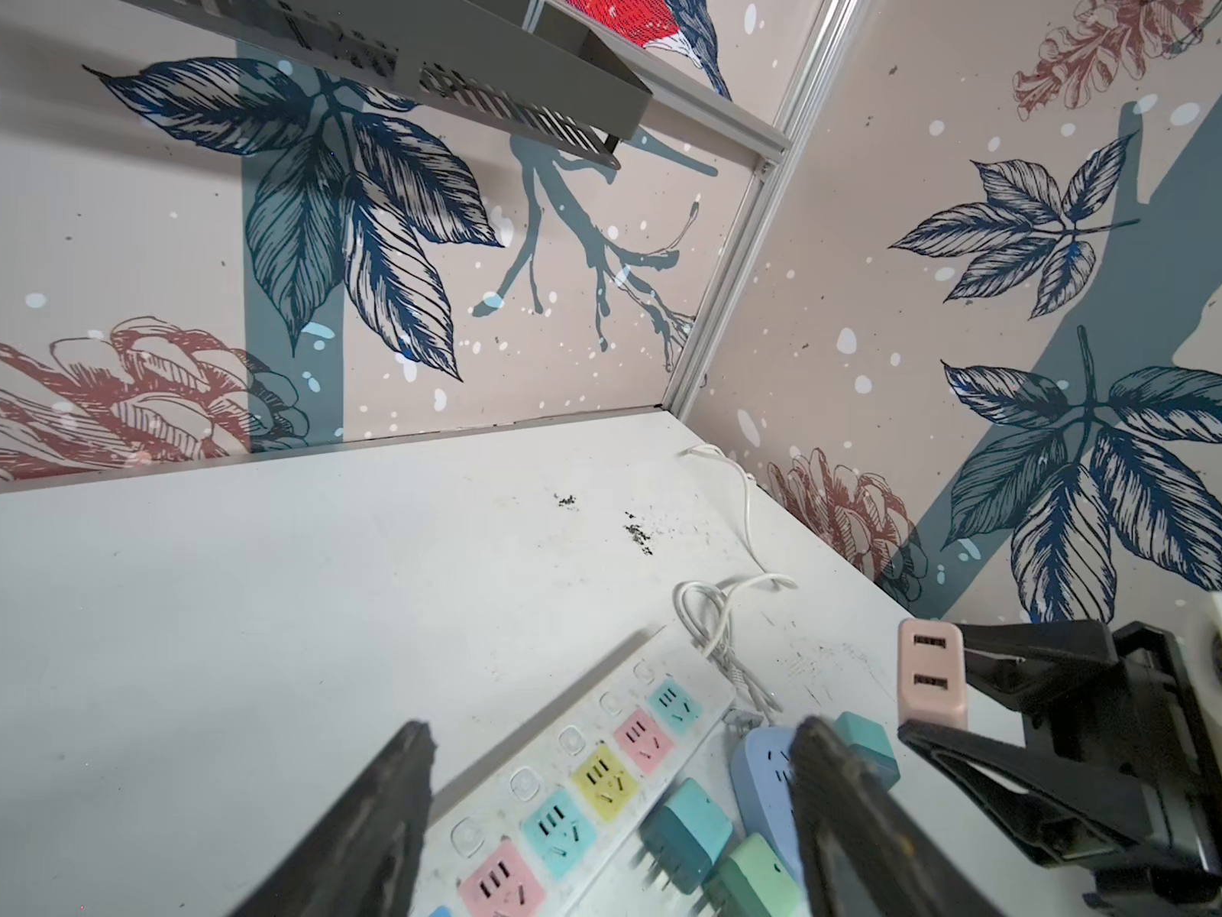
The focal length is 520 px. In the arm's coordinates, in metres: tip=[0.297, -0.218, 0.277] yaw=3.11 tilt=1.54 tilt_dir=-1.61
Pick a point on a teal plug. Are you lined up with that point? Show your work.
Teal plug: at (686, 832)
Going straight down, the gripper lands: below the image
Error right in the image ≈ 0.131 m
Error up in the image ≈ 0.119 m
Image right, in the arm's axes = (cos(yaw), sin(yaw)) = (cos(3.11), sin(3.11)) = (-1.000, 0.032)
Image up, in the arm's axes = (-sin(yaw), cos(yaw)) = (-0.032, -1.000)
Move = error right × image right + error up × image up = 0.131 × (-1.000, 0.032) + 0.119 × (-0.032, -1.000) = (-0.135, -0.115) m
Target = tip + move = (0.297, -0.218) + (-0.135, -0.115) = (0.162, -0.333) m
Length of the move = √((-0.135)² + (-0.115)²) = 0.177 m
Lined up (within 0.02 m)? 0.177 ≥ 0.02, so no
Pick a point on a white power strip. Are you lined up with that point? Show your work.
White power strip: at (518, 851)
Going straight down, the gripper lands: below the image
Error right in the image ≈ 0.025 m
Error up in the image ≈ 0.093 m
Image right, in the arm's axes = (cos(yaw), sin(yaw)) = (cos(3.11), sin(3.11)) = (-1.000, 0.032)
Image up, in the arm's axes = (-sin(yaw), cos(yaw)) = (-0.032, -1.000)
Move = error right × image right + error up × image up = 0.025 × (-1.000, 0.032) + 0.093 × (-0.032, -1.000) = (-0.028, -0.092) m
Target = tip + move = (0.297, -0.218) + (-0.028, -0.092) = (0.269, -0.310) m
Length of the move = √((-0.028)² + (-0.092)²) = 0.096 m
Lined up (within 0.02 m)? 0.096 ≥ 0.02, so no
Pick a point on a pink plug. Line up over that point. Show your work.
Pink plug: at (930, 641)
Going straight down, the gripper lands: below the image
Error right in the image ≈ 0.171 m
Error up in the image ≈ 0.106 m
Image right, in the arm's axes = (cos(yaw), sin(yaw)) = (cos(3.11), sin(3.11)) = (-1.000, 0.032)
Image up, in the arm's axes = (-sin(yaw), cos(yaw)) = (-0.032, -1.000)
Move = error right × image right + error up × image up = 0.171 × (-1.000, 0.032) + 0.106 × (-0.032, -1.000) = (-0.174, -0.101) m
Target = tip + move = (0.297, -0.218) + (-0.174, -0.101) = (0.123, -0.319) m
Length of the move = √((-0.174)² + (-0.101)²) = 0.201 m
Lined up already (within 0.02 m)? 0.201 ≥ 0.02, so no
